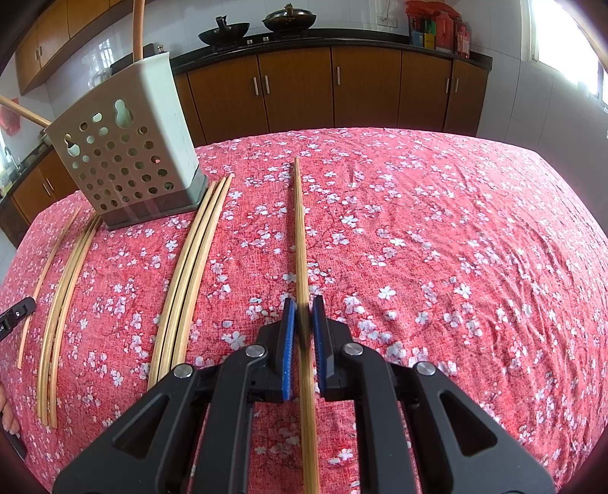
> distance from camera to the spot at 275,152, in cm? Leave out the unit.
25
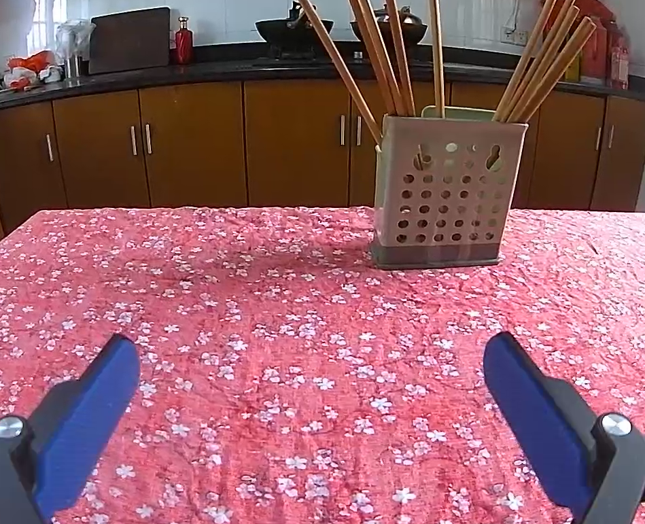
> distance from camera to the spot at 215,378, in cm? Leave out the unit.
26
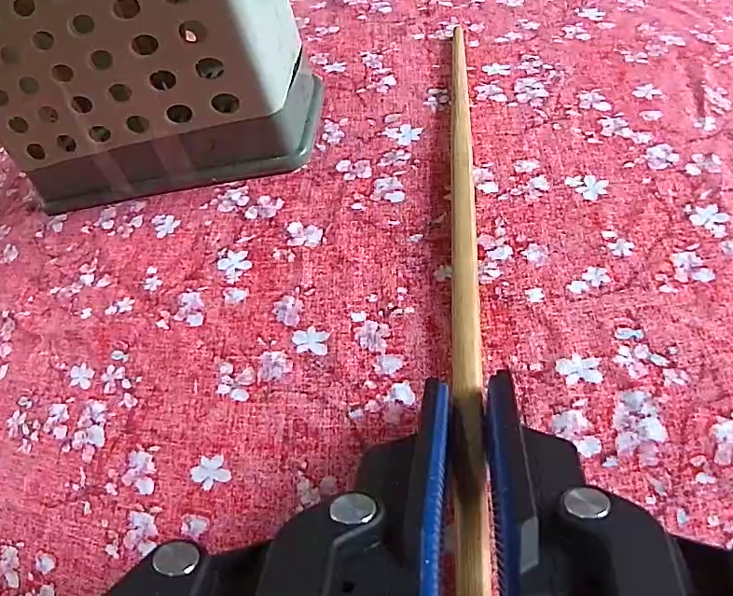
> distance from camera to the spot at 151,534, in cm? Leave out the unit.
13
